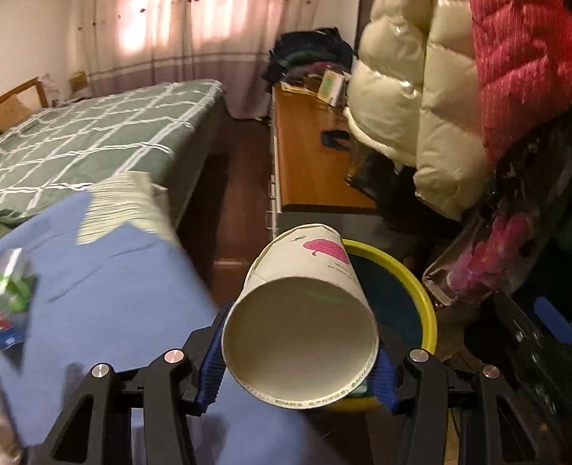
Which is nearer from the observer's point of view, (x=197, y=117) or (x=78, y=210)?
(x=78, y=210)

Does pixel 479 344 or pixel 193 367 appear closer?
pixel 193 367

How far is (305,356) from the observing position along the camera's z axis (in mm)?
86

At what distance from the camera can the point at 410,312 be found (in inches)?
12.11

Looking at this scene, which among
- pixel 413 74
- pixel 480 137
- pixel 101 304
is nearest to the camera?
pixel 101 304

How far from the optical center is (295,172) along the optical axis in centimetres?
74.1

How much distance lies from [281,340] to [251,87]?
2816mm

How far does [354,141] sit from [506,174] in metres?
0.53

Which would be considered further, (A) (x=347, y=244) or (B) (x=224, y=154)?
(B) (x=224, y=154)

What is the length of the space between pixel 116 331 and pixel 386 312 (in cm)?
34.8

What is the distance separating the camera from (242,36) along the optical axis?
2063mm

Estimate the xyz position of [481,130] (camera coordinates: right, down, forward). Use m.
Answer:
(0.222, -0.120, 0.218)

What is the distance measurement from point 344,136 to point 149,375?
1002 millimetres

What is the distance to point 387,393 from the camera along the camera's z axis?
0.213ft

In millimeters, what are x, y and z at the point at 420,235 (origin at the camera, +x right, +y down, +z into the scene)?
(252, 4, 444)

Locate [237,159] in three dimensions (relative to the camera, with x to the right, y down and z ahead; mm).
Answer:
(-411, -619, 2123)

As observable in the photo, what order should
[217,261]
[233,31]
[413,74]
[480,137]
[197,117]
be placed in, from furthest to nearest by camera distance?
1. [233,31]
2. [217,261]
3. [197,117]
4. [413,74]
5. [480,137]

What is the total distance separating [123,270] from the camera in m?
0.23

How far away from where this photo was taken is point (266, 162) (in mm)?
2120

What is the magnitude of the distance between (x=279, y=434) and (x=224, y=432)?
0.04 metres

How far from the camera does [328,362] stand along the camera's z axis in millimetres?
85

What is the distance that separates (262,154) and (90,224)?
205.2 cm

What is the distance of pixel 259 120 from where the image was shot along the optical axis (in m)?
2.71
